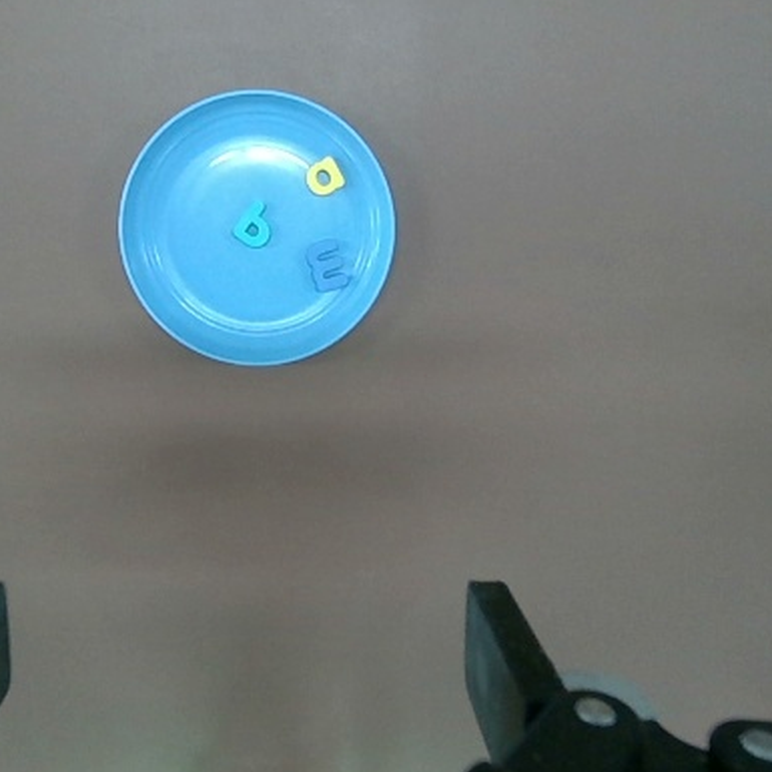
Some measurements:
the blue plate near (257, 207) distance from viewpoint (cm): 57
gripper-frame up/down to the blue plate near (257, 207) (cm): up 10
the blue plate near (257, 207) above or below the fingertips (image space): above
